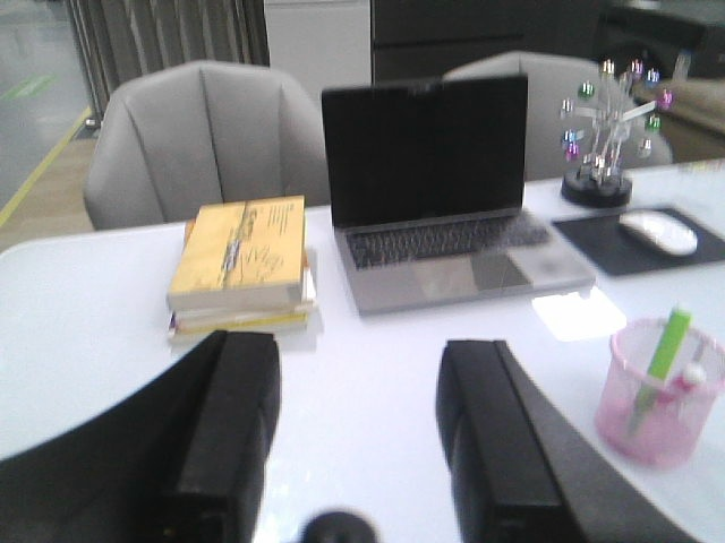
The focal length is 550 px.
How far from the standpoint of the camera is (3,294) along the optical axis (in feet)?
2.350

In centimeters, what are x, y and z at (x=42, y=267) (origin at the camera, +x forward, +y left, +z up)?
(76.8, 44.0, -2.9)

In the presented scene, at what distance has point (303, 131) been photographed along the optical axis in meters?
1.087

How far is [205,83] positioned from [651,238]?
2.743 feet

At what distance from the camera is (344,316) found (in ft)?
2.162

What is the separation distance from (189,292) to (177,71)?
2.126ft

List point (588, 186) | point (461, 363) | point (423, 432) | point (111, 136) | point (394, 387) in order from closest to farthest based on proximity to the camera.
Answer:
point (461, 363)
point (423, 432)
point (394, 387)
point (588, 186)
point (111, 136)

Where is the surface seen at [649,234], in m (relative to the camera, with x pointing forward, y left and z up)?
(0.759, -0.388, 0.016)

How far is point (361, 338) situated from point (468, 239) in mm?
249

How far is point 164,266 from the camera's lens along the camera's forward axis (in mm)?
763

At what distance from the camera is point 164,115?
1.059m

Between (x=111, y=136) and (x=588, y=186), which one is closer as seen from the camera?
(x=588, y=186)

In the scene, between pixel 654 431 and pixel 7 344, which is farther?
pixel 7 344

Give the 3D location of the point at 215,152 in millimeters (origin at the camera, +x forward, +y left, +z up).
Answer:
(1116, 296, 189)

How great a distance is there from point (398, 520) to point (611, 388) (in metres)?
0.206

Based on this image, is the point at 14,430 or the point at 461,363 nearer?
the point at 461,363

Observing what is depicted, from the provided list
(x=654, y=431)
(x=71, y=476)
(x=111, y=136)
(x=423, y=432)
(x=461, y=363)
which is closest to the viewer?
(x=71, y=476)

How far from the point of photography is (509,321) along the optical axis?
2.105 feet

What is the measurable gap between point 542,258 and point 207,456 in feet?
2.322

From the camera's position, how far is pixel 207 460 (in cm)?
7.8

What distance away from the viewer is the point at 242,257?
65.5 centimetres

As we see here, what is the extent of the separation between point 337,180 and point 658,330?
0.457 meters

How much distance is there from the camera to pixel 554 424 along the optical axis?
0.086 meters
